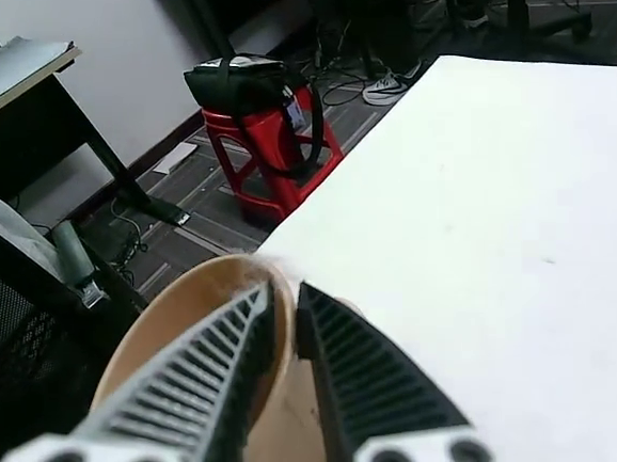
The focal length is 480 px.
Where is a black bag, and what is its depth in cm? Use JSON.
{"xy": [241, 85], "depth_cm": 131.6}
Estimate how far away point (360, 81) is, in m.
2.161
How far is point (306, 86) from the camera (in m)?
1.470
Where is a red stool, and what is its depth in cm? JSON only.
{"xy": [277, 141], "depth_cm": 143.3}
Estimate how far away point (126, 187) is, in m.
1.934
